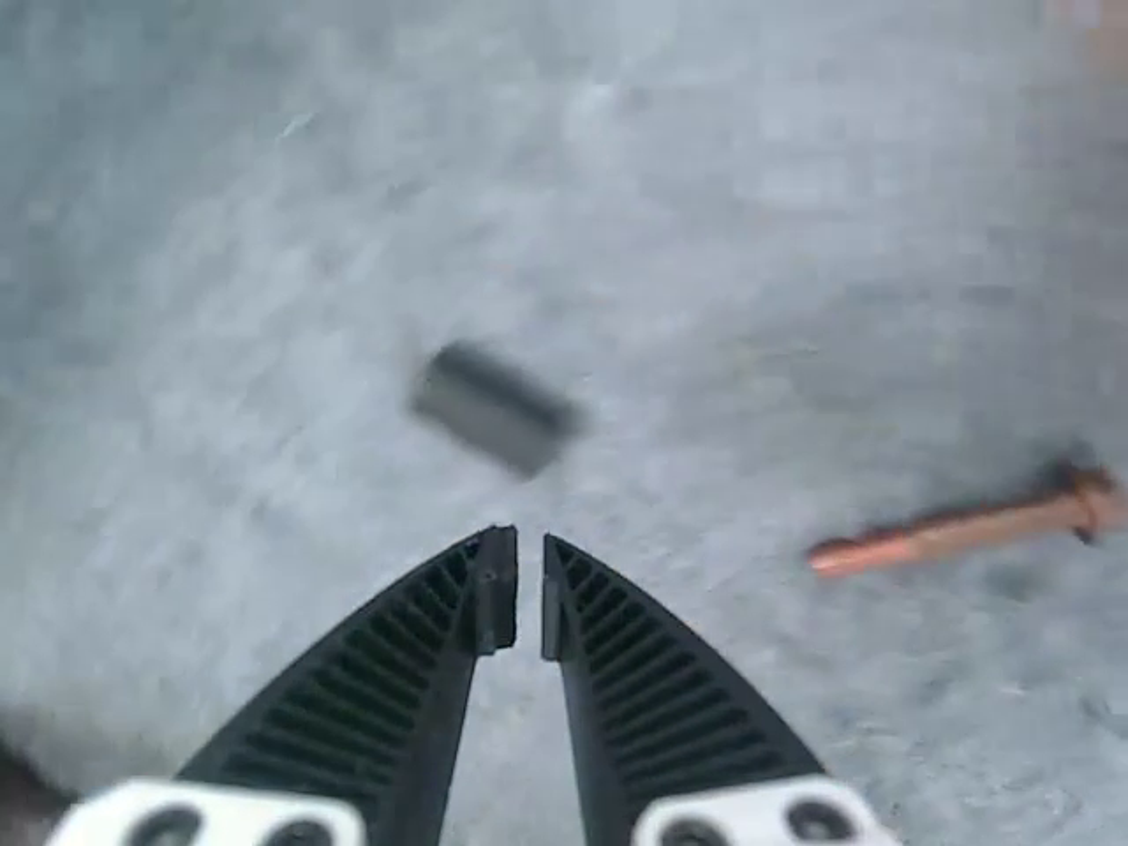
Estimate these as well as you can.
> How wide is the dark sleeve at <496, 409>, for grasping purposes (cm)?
2.4 cm
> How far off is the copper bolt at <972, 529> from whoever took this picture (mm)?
205 mm
